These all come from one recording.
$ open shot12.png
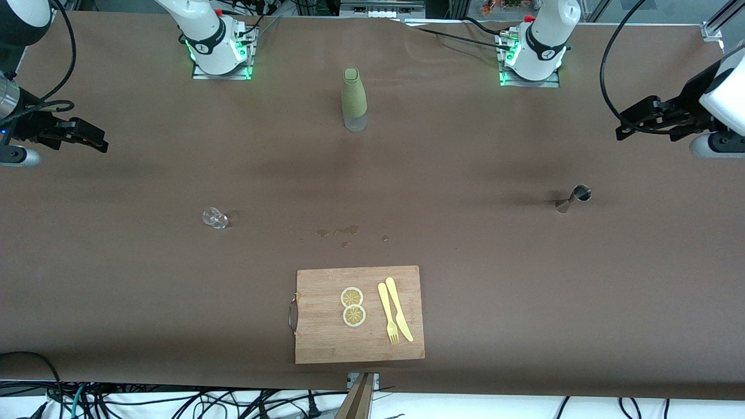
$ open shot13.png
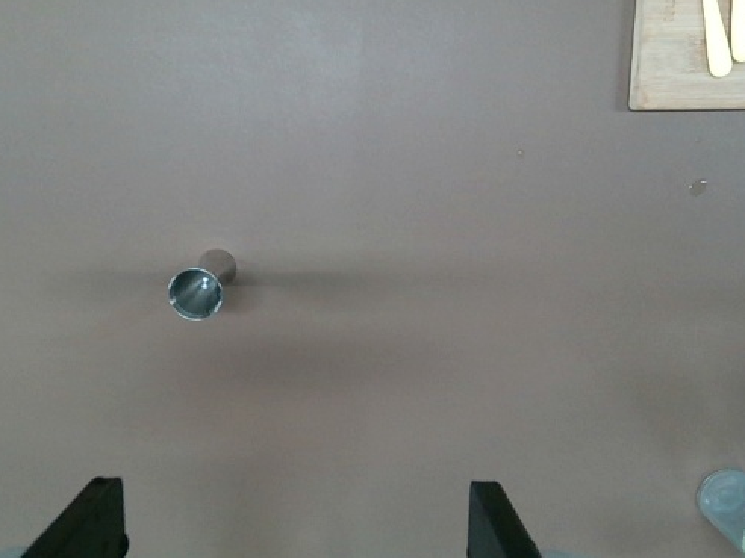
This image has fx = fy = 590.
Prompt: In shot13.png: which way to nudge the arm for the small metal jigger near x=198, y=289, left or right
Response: left

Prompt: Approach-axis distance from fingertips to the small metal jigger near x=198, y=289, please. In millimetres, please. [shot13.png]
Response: 369 millimeters

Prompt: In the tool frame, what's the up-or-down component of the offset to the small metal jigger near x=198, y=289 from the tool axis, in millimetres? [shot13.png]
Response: 10 millimeters up

